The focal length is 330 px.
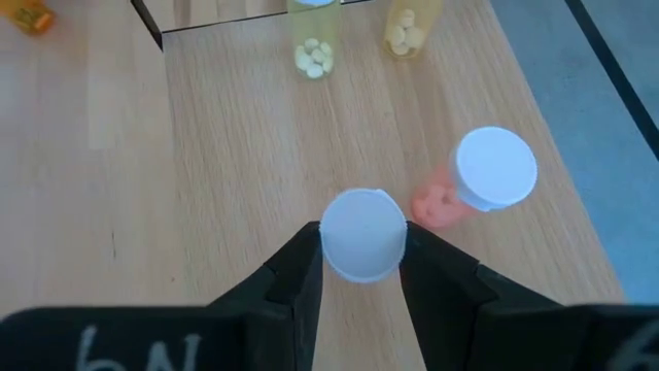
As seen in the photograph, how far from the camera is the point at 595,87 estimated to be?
48.34 inches

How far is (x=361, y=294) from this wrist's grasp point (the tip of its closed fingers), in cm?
5.0

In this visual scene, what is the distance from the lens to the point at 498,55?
18.7cm

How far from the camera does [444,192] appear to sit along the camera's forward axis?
152 mm

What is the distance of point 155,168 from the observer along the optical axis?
31.3cm

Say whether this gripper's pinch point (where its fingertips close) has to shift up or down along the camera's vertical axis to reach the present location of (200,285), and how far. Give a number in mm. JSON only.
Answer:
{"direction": "down", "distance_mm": 27}

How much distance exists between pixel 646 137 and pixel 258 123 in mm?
1564

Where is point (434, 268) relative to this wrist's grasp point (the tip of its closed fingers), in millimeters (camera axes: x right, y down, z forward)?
(14, 0, -34)

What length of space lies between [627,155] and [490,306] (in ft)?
4.972

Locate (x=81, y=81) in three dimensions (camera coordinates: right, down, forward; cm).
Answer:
(-25.0, -10.6, 33.6)

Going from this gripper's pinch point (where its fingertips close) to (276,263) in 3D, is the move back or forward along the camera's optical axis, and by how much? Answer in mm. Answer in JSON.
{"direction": "back", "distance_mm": 34}

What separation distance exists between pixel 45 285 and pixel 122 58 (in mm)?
230

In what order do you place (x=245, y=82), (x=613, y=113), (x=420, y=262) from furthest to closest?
(x=613, y=113) → (x=245, y=82) → (x=420, y=262)

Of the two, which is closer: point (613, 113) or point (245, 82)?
point (245, 82)

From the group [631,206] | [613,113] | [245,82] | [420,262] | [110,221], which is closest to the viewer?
[420,262]

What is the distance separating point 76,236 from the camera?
0.292 metres

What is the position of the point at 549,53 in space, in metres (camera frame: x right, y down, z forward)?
(0.851, -0.504, 1.251)

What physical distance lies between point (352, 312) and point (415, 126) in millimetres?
97

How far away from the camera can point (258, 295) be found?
0.061 metres

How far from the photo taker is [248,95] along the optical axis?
0.175 m

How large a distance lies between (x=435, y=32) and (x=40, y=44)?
401 millimetres

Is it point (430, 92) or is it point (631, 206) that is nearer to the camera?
point (430, 92)

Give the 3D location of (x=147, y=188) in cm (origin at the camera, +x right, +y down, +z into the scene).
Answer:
(-16.6, 0.3, 30.7)

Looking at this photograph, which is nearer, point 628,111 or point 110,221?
point 110,221

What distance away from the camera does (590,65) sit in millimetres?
1255

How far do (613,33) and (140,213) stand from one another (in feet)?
5.972

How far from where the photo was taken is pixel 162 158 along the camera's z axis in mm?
316
